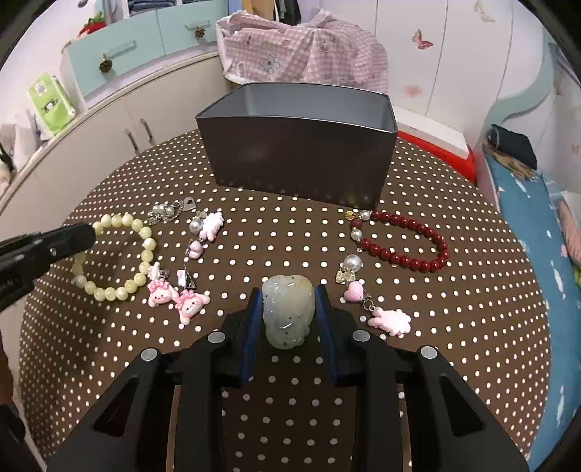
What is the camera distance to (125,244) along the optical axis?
0.16m

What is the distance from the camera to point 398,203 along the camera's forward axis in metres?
0.17

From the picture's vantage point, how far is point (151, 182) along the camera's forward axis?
0.21 meters

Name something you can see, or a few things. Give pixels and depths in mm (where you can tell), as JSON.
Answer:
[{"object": "dotted tablecloth", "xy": [290, 232], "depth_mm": 159}, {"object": "red bracelet", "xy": [403, 239]}, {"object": "pale green bracelet", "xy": [120, 254]}, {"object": "dark box", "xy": [298, 145], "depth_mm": 139}, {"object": "jade pendant", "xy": [288, 312], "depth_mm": 114}, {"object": "pink charms", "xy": [181, 300], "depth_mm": 125}]

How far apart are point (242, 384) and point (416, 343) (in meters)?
0.10

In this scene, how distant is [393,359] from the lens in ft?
0.21

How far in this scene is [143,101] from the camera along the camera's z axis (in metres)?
0.56

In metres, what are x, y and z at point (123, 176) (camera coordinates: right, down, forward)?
(-0.213, -0.085, 0.228)

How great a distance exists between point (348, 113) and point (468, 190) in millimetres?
156

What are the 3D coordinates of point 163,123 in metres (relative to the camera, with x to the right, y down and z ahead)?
(-0.471, -0.452, 0.678)

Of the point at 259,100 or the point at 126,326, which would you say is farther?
the point at 259,100

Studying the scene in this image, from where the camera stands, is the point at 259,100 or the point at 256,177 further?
the point at 259,100

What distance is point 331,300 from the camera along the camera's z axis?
12.8 cm

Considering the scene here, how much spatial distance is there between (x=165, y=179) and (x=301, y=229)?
0.527ft

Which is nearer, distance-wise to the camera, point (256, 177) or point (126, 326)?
point (126, 326)

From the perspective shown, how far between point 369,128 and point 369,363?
0.398 ft

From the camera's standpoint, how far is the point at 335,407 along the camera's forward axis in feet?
0.30

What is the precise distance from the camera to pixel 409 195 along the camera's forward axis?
17.7 centimetres
